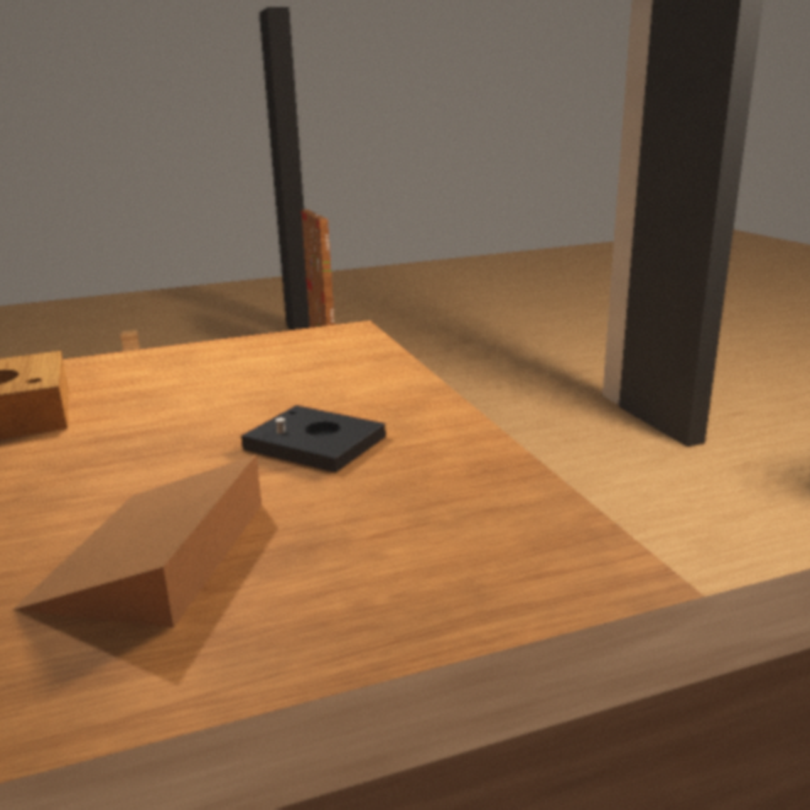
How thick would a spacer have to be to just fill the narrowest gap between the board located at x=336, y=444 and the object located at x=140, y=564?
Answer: 7.0 centimetres
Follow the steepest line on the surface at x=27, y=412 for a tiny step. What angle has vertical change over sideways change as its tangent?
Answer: 90 deg
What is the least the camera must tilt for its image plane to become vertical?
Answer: 22 deg
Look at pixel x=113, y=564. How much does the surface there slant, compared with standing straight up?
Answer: 69 deg
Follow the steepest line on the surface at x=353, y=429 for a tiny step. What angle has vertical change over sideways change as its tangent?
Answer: 0 deg
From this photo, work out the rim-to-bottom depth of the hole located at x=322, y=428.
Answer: 0.9 centimetres
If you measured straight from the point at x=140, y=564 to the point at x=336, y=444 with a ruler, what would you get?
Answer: 22.9 centimetres
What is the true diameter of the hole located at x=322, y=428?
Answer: 3.2 centimetres
